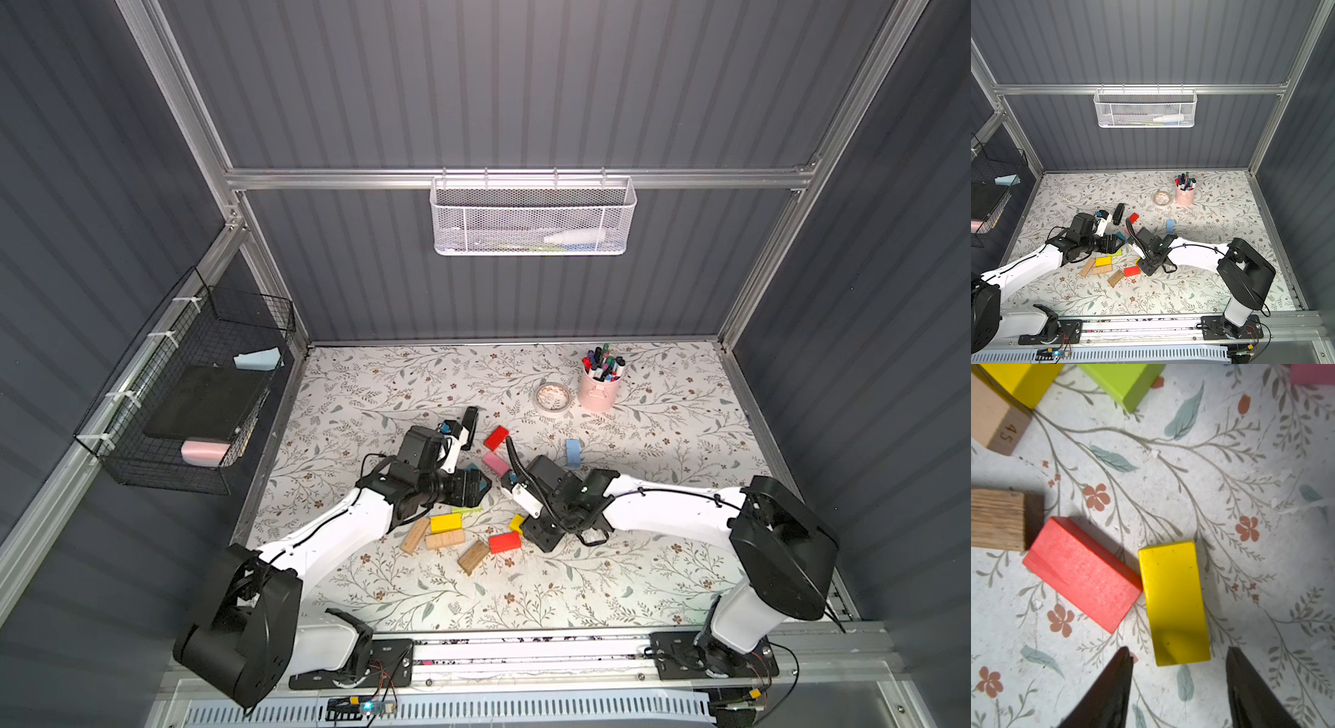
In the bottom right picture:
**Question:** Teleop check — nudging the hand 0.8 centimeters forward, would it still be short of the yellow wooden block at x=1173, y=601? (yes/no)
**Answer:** yes

